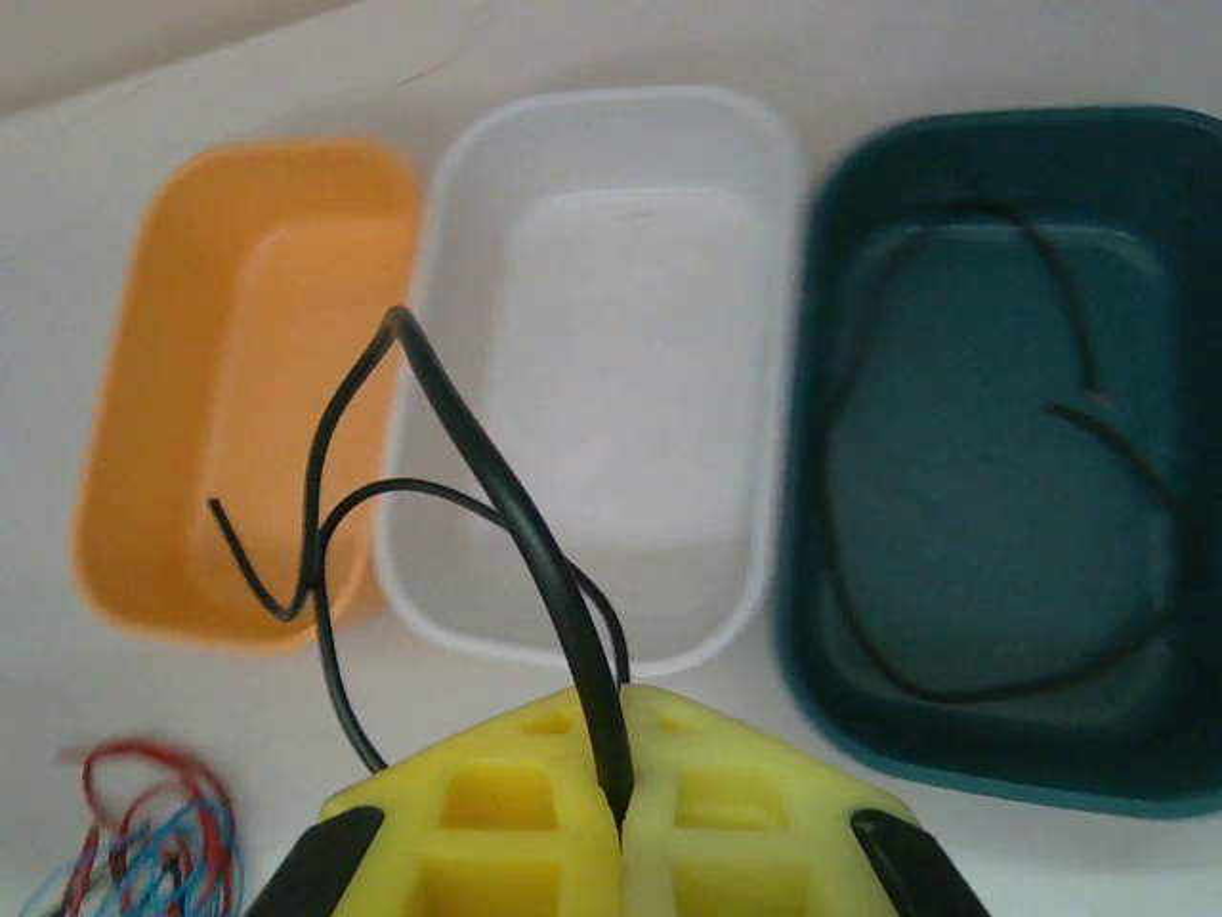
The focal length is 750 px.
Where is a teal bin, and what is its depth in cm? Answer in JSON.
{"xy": [1146, 174], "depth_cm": 28.8}
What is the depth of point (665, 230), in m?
0.375
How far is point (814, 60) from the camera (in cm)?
37.6
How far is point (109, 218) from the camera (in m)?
0.477
